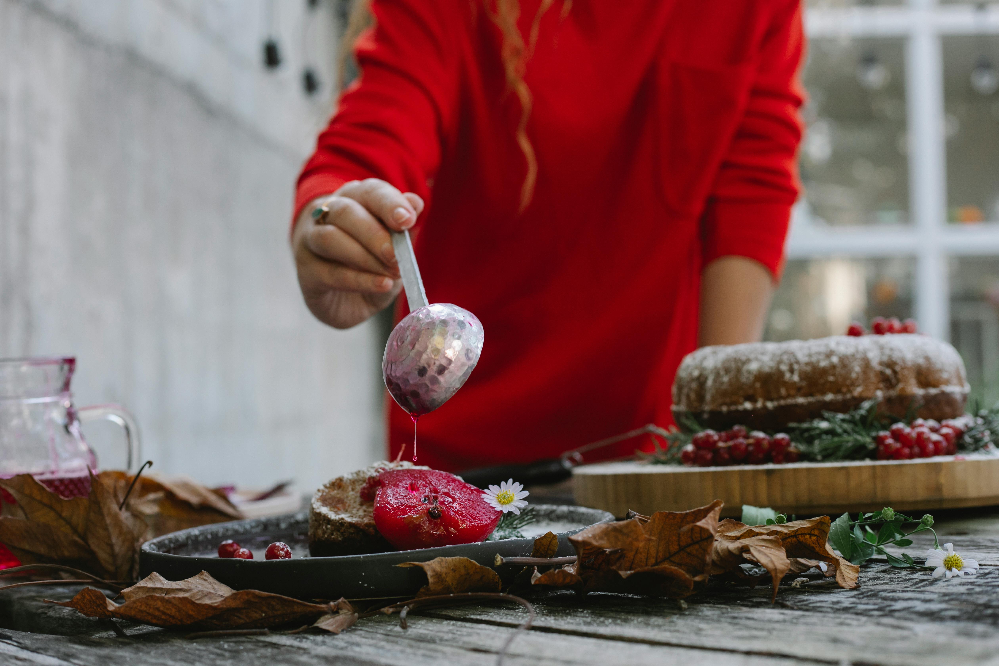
For the metal ladle, the width is 2.5in.
In the real world, the longest dimension of the dark metal tray is about 10.0in.
The green leaf sprig near (x=880, y=537) lies at roughly 30.8in from the camera.
